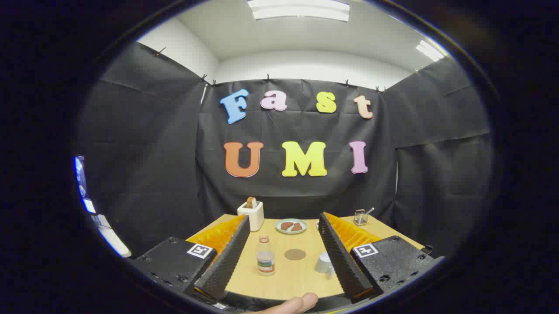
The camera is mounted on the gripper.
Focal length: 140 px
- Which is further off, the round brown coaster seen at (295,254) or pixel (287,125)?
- Pixel (287,125)
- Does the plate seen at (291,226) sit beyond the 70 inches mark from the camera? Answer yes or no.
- No
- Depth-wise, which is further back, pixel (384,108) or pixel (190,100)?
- Pixel (384,108)
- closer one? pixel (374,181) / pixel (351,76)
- Pixel (374,181)
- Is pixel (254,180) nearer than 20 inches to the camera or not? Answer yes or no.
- No
